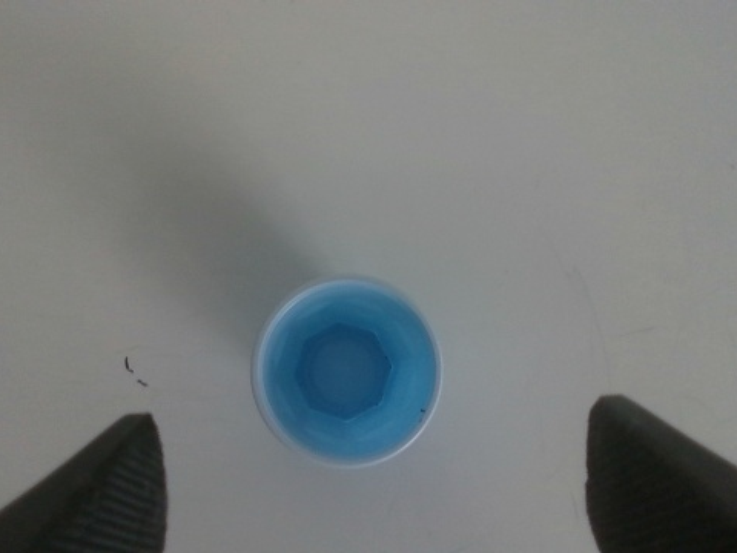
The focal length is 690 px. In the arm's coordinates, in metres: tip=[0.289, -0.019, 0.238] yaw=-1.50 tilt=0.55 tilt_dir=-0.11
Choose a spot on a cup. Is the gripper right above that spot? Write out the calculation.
Cup: at (346, 370)
Going straight down, the gripper lands at: (326, 423)
Gap right in the picture ~ 0.011 m
Gap up in the picture ~ 0.024 m
Picture right, in the arm's axes = (cos(yaw), sin(yaw)) = (cos(-1.50), sin(-1.50)) = (0.071, -0.997)
Picture up, in the arm's axes = (-sin(yaw), cos(yaw)) = (0.997, 0.071)
Move = gap right * picture right + gap up * picture up = 0.011 * (0.071, -0.997) + 0.024 * (0.997, 0.071) = (0.025, -0.009) m
Target = tip + move = (0.289, -0.019) + (0.025, -0.009) = (0.314, -0.028) m
Distance to move = sqrt(0.025**2 + (-0.009)**2) = 0.027 m
Lined up (within 0.02 m)? 0.027 >= 0.02, so no
